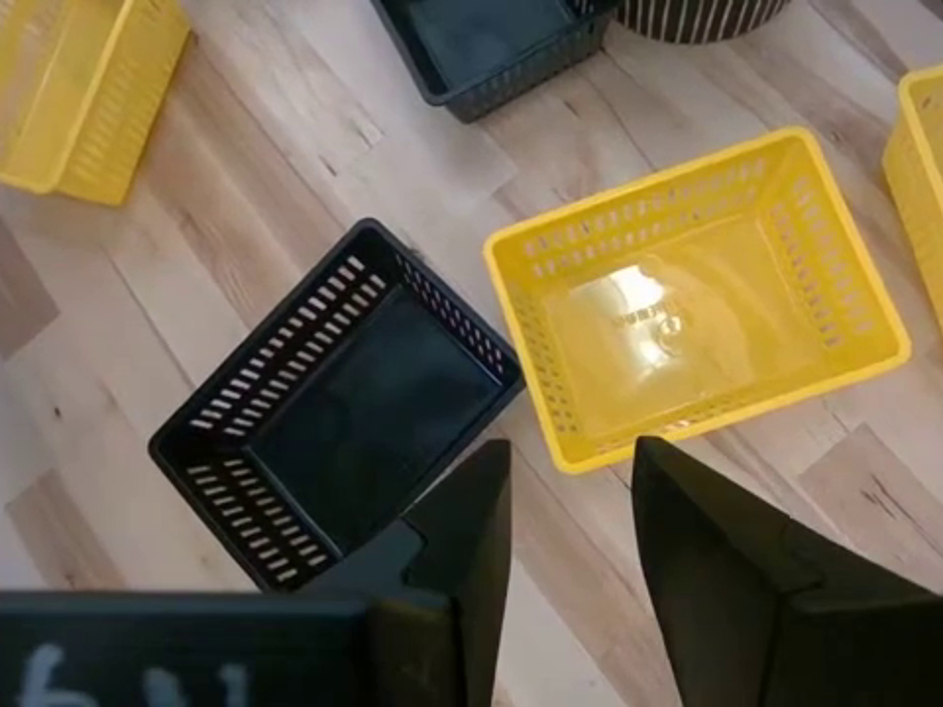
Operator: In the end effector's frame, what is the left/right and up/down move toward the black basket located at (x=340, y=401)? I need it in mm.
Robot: 106 to the left / 88 down
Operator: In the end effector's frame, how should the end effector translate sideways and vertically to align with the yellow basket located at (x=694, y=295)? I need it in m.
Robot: 0.081 to the right / 0.030 down
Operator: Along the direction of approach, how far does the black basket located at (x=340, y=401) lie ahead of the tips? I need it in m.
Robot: 0.221
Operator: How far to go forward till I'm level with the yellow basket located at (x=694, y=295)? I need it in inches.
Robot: 8.9
